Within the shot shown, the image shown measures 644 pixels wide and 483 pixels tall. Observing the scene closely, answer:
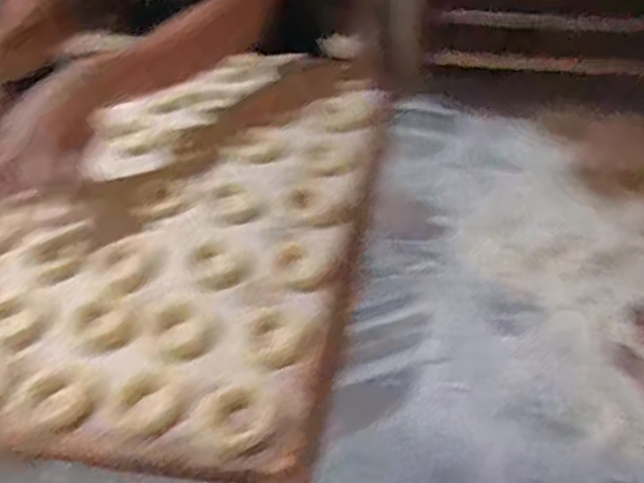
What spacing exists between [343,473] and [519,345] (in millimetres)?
203

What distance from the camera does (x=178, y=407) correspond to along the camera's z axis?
603 millimetres

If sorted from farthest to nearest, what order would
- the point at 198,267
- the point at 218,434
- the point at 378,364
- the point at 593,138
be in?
the point at 593,138 > the point at 198,267 > the point at 378,364 > the point at 218,434

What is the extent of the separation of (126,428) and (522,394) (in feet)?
1.101

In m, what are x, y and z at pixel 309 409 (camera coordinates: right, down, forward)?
(-0.009, 0.138, 0.572)

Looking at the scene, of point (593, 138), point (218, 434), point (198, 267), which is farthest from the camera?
point (593, 138)

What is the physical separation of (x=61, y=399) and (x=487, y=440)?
0.359m

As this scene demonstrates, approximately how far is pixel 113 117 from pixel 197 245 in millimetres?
286

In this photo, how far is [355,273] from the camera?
704 millimetres

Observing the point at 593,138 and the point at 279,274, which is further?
the point at 593,138

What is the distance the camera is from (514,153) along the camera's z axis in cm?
81.2

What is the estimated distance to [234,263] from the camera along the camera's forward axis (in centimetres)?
70.2

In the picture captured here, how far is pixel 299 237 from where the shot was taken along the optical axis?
72.1 centimetres

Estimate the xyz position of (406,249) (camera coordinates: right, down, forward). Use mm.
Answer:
(90, 8, 726)

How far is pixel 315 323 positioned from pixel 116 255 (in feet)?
0.715

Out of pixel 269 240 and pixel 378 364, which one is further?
pixel 269 240

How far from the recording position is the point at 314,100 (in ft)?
2.868

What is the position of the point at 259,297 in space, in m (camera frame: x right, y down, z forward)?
(-0.059, 0.053, 0.670)

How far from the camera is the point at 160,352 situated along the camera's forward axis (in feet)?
2.072

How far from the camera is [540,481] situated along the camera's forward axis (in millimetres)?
531

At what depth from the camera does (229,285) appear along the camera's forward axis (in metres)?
0.686

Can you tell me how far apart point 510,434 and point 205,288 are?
1.030ft
